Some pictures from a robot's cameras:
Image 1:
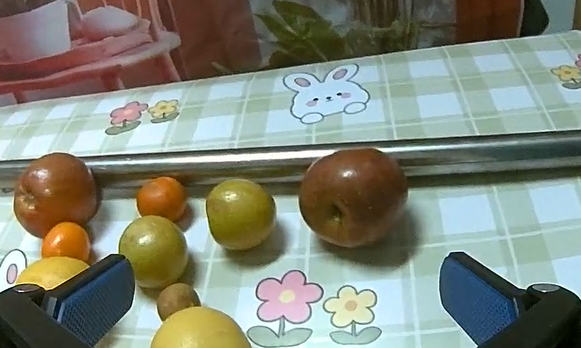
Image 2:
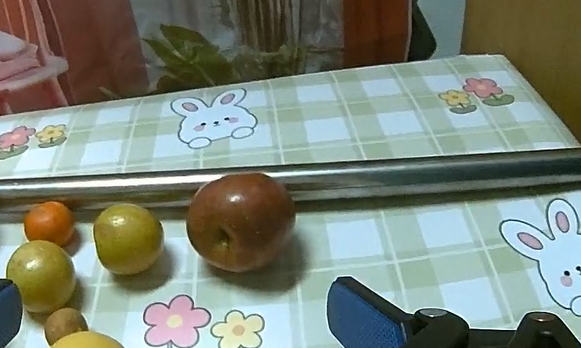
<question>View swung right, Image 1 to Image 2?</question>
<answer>yes</answer>
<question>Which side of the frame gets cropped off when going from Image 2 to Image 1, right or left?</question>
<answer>right</answer>
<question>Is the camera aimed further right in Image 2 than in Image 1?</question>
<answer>yes</answer>
